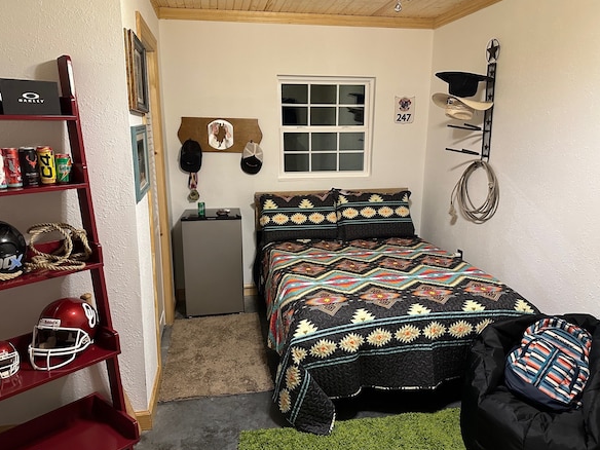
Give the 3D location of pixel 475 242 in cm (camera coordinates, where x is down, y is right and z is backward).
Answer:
(14, 135, -340)

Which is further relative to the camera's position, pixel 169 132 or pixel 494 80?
pixel 169 132

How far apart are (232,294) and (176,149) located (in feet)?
4.34

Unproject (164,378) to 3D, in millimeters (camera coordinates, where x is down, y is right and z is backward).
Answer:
(951, -836, -2747)

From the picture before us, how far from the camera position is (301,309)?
93.7 inches

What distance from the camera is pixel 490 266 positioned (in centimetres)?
323

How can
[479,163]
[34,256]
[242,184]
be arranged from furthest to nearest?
[242,184] → [479,163] → [34,256]

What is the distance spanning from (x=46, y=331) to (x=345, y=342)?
1346 mm

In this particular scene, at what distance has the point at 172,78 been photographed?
369 cm

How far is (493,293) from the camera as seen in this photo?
8.36 feet

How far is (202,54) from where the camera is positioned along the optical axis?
3.70m

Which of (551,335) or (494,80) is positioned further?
(494,80)

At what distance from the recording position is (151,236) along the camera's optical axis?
2645 millimetres

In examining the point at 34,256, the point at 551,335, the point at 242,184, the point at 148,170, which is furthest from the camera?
the point at 242,184

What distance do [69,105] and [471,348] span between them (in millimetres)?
2173

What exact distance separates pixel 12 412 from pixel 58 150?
1294 millimetres

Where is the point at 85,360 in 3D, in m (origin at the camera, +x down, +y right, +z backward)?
(0.56, -0.89, -1.84)

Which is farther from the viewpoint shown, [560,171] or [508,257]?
[508,257]

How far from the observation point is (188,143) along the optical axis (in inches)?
147

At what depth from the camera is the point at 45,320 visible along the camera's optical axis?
1.80 m

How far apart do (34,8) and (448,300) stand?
2399mm

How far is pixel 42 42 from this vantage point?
1.88 m

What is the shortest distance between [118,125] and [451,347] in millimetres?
1986
